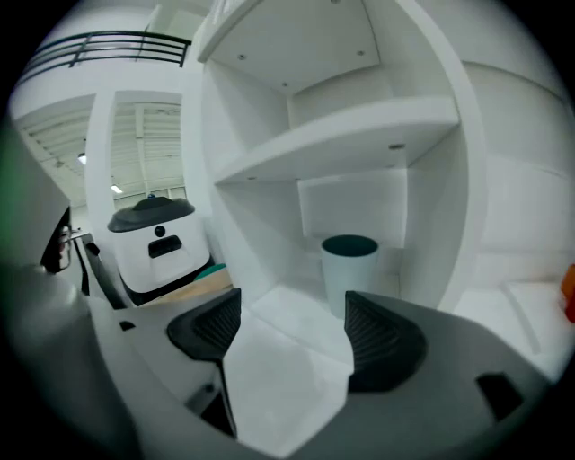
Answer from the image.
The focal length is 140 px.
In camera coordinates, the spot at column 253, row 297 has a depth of 260mm.
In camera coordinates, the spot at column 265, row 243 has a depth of 277mm.
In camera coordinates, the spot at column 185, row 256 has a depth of 606mm.
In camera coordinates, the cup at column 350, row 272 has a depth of 156mm.
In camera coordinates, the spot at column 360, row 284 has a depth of 162mm.
